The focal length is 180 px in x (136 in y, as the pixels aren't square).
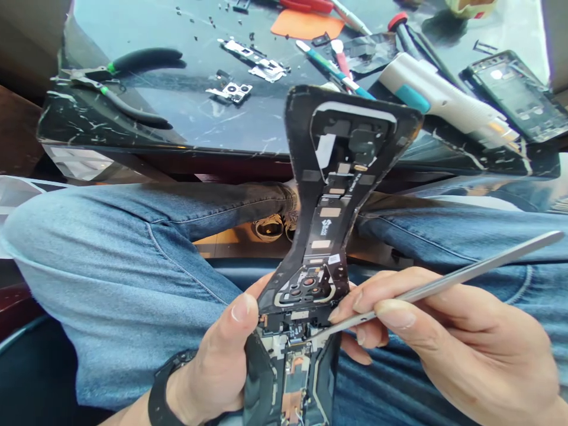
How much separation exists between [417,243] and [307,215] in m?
0.256

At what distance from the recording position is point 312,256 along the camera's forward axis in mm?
116

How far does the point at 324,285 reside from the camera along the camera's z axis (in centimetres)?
13.2

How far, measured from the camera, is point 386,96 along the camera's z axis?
8.72 inches

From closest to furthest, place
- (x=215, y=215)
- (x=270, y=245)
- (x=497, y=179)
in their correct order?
(x=215, y=215) → (x=497, y=179) → (x=270, y=245)

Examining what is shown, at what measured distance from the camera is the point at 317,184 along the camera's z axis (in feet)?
0.312

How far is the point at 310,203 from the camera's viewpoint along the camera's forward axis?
9.9cm

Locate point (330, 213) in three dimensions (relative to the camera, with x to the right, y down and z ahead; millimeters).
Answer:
(25, 0, 105)

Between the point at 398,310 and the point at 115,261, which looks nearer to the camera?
the point at 398,310

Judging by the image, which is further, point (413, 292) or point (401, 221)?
point (401, 221)

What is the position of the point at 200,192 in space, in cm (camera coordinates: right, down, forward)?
(-14.1, -4.6, 29.8)

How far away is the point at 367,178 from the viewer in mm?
104

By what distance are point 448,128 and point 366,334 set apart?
0.928ft

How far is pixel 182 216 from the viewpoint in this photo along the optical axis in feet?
0.850

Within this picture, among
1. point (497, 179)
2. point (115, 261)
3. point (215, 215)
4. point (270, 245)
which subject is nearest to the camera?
point (115, 261)

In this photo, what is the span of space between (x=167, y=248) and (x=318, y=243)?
21.5cm

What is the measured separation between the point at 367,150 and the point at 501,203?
0.472 meters

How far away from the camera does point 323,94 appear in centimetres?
7.6

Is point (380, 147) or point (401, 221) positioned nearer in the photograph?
point (380, 147)

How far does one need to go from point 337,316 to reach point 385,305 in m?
0.041

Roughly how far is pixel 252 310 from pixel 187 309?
139 millimetres

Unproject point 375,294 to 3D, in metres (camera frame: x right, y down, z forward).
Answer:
(0.055, 0.065, 0.117)

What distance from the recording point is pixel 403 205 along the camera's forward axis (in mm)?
343
